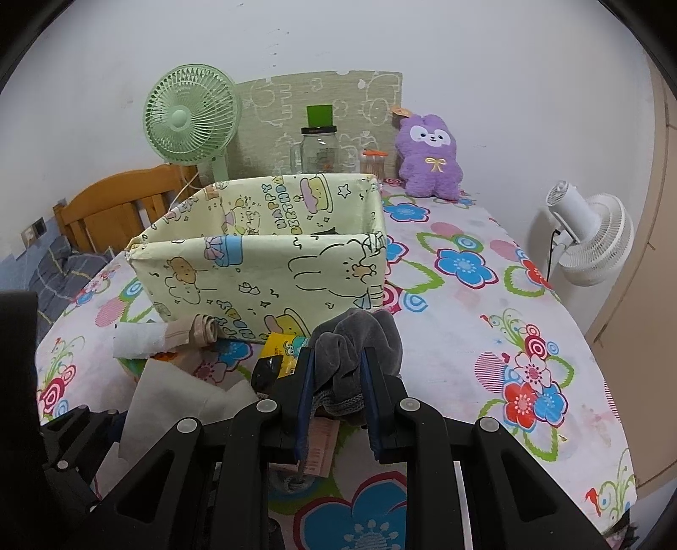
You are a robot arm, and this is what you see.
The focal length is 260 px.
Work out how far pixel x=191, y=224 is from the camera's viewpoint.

about 23.6 centimeters

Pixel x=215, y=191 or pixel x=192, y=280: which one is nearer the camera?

pixel x=192, y=280

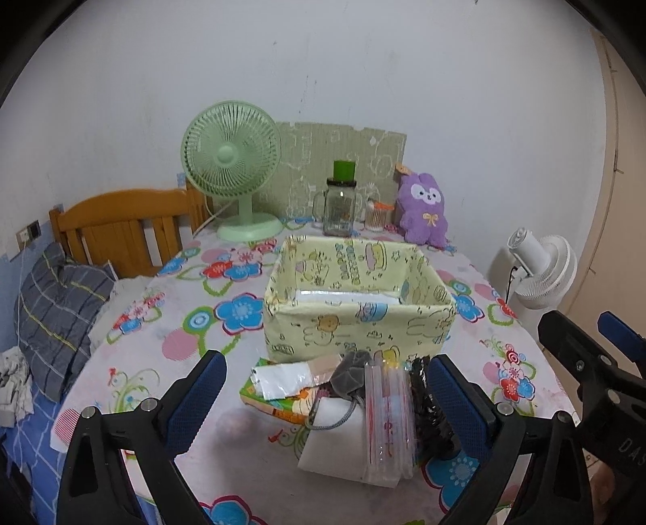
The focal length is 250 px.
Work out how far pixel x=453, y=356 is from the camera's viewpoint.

about 30.0 centimeters

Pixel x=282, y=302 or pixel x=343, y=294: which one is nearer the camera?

pixel x=282, y=302

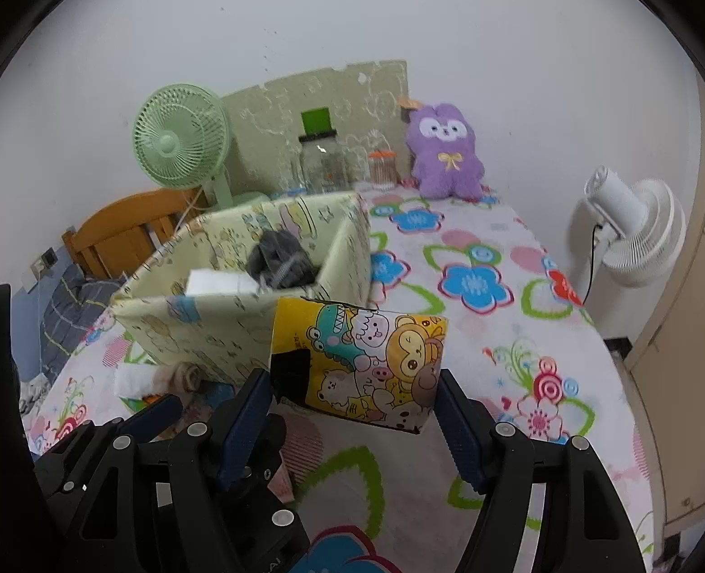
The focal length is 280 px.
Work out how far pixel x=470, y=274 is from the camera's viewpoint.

about 29.2 centimeters

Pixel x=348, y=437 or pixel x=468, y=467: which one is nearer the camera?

pixel x=468, y=467

